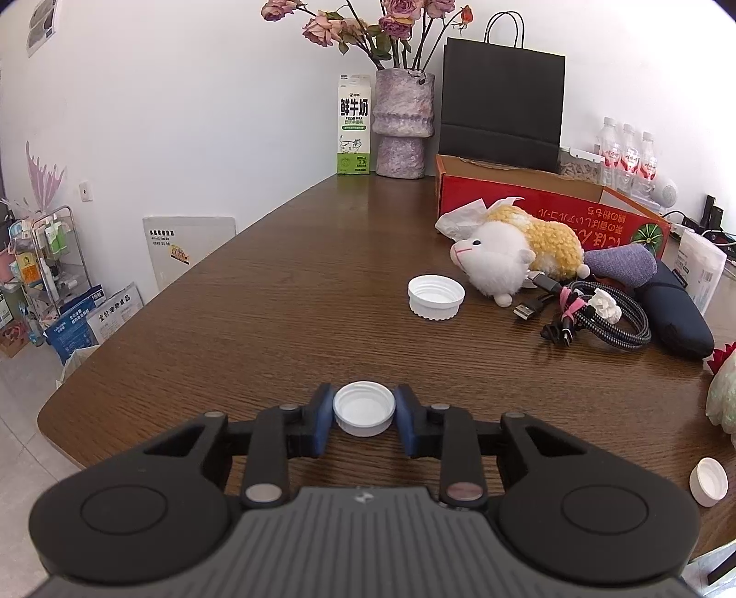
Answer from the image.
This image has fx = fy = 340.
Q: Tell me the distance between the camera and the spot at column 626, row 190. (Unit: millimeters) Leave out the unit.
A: 548
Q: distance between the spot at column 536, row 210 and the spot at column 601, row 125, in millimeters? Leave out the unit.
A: 555
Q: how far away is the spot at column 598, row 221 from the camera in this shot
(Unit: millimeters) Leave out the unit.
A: 332
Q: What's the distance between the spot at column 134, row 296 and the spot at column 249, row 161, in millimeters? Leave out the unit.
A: 821
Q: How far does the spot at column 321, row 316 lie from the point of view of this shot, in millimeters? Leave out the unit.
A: 241
